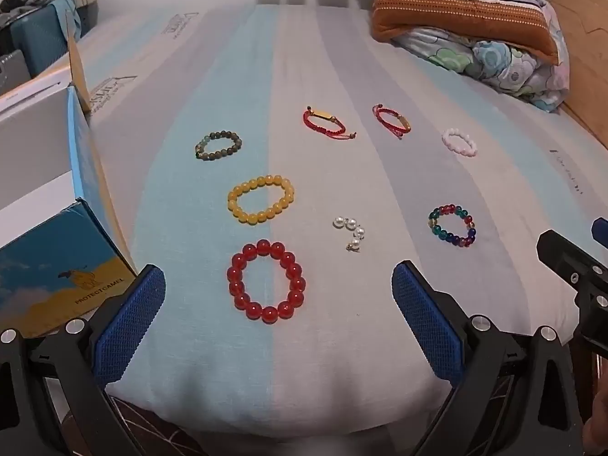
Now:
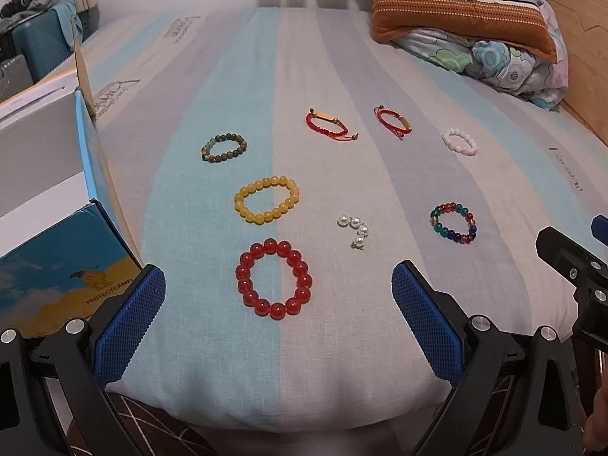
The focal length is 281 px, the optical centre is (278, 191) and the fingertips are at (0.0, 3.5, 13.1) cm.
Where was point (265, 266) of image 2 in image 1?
[258, 268]
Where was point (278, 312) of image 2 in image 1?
[270, 316]
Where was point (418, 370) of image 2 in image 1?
[415, 375]
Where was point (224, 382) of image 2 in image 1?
[215, 386]
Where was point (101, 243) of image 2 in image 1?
[88, 242]
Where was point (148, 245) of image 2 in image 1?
[140, 245]
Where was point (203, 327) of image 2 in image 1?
[194, 330]
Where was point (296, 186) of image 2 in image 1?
[291, 185]
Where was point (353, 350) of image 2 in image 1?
[348, 355]
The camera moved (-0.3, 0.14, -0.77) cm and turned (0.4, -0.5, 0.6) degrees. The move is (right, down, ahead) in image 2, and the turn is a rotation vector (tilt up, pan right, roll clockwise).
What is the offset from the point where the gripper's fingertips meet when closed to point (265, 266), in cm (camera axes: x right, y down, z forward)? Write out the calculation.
Match in image 1: (258, 268)
Lens distortion: small
Corrected for the turn = (258, 268) rotated by (-0.4, 0.5, -0.6) degrees = (261, 270)
Parallax in x = 261 - 265 = -4 px, too small to triangulate
Estimated depth ≈ 25.7 cm
Right of the camera = (x - centre x) · depth / focal length = (265 - 278) · 25.7 / 281 = -1.2 cm
Down from the camera = (y - centre y) · depth / focal length = (266 - 191) · 25.7 / 281 = 6.9 cm
Offset = (right, down, depth) - fingertips = (-1.2, 6.9, 25.7) - (0.0, 3.5, 13.1) = (-1.2, 3.4, 12.6) cm
Would closing now pinch that exact spot? no
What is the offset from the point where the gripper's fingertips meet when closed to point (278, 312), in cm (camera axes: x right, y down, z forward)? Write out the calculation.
Match in image 1: (270, 316)
Lens distortion: small
Corrected for the turn = (270, 316) rotated by (-0.4, 0.5, -0.6) degrees = (274, 318)
Parallax in y = 318 - 312 = 6 px, too small to triangulate
Estimated depth ≈ 22.2 cm
Right of the camera ≈ 0.0 cm
Down from the camera ≈ 10.3 cm
Offset = (right, down, depth) - fingertips = (0.0, 10.3, 22.2) - (0.0, 3.5, 13.1) = (0.0, 6.8, 9.1) cm
Would closing now pinch that exact spot? no
